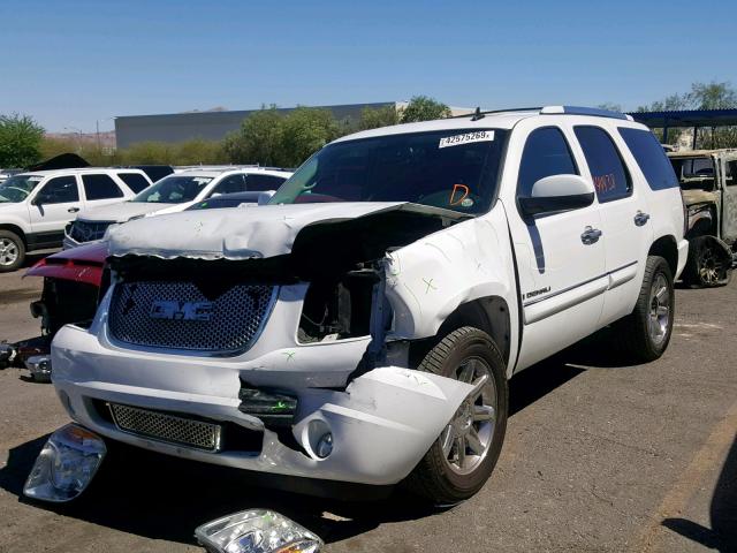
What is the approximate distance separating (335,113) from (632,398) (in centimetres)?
5606

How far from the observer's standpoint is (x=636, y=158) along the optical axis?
20.6 feet

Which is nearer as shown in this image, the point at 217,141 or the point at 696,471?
the point at 696,471

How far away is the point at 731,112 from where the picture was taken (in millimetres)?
20891

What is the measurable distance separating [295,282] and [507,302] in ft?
4.27

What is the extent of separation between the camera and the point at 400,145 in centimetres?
518

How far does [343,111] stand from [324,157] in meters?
55.4

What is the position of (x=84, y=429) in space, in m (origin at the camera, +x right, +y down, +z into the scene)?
(-1.45, 0.78, 4.06)

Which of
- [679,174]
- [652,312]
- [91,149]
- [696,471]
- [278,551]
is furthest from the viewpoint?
[91,149]

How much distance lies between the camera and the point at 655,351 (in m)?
6.55

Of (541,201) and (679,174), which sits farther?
(679,174)

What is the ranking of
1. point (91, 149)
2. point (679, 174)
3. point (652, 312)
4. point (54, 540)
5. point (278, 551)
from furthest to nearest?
point (91, 149) → point (679, 174) → point (652, 312) → point (54, 540) → point (278, 551)

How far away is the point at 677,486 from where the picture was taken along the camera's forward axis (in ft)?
13.5

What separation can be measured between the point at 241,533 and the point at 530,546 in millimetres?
1281

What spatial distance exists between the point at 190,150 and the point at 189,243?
180ft

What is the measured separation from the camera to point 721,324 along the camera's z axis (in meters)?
8.40

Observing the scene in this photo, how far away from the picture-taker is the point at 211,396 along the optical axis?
11.0 feet

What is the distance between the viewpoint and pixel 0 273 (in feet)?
47.9

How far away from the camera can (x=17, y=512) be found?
395cm

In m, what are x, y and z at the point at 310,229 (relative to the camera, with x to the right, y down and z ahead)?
(-0.26, -0.21, 3.63)

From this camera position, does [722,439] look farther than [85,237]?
No

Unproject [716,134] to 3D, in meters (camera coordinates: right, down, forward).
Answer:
(15.76, -6.43, 36.09)

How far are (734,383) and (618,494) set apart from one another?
2582 millimetres
